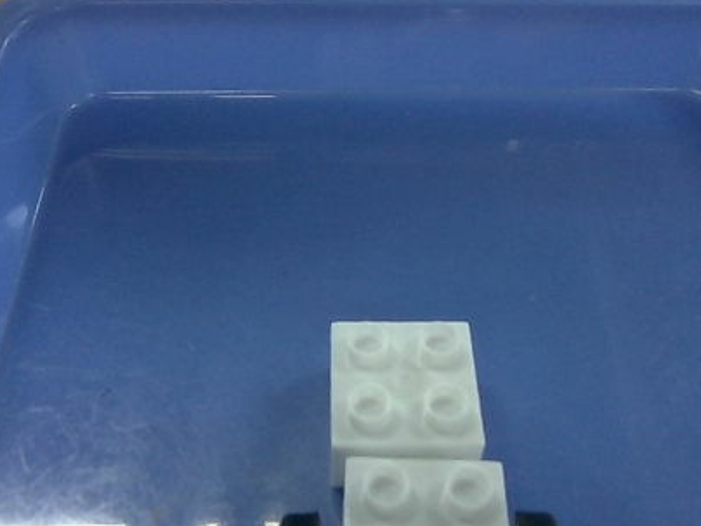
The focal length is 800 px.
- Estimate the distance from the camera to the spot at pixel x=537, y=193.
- Maybe 243 millimetres.
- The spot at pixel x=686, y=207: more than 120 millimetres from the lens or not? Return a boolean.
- True
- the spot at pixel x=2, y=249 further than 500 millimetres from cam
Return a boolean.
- False
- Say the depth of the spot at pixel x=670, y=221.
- It's about 235 millimetres away.
